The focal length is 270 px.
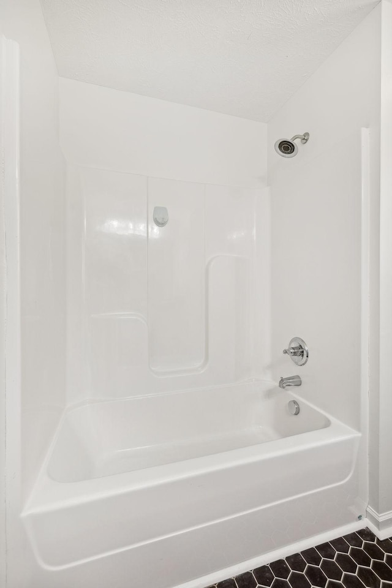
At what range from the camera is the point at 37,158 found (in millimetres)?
1100

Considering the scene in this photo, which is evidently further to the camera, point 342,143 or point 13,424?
point 342,143

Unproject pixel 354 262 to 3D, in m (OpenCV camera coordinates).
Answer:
(0.79, -0.16, 1.37)

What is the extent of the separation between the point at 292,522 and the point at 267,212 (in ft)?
6.16

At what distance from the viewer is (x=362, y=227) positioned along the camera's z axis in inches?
51.8

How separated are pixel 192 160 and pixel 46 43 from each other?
3.20ft

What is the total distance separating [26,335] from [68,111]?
4.90ft

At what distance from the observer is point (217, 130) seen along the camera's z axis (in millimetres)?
2031

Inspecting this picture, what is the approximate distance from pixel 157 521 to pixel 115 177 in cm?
179

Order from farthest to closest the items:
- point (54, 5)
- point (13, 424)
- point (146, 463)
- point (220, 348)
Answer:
point (220, 348), point (146, 463), point (54, 5), point (13, 424)

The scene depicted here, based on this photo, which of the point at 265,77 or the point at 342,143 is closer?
the point at 342,143

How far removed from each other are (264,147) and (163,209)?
1010 mm

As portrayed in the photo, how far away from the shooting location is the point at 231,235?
205 centimetres

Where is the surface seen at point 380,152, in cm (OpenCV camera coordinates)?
(85, -65, 126)

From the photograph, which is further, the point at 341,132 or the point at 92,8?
the point at 341,132

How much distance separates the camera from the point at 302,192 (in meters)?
1.73

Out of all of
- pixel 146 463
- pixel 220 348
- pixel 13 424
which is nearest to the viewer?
pixel 13 424

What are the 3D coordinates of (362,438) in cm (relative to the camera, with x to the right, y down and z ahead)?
(80, 69, 132)

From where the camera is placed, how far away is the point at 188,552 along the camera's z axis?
1059 millimetres

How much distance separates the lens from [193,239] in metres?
1.95

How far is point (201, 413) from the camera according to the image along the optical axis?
1.90 m

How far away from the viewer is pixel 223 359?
202cm

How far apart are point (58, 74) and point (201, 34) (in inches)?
35.3
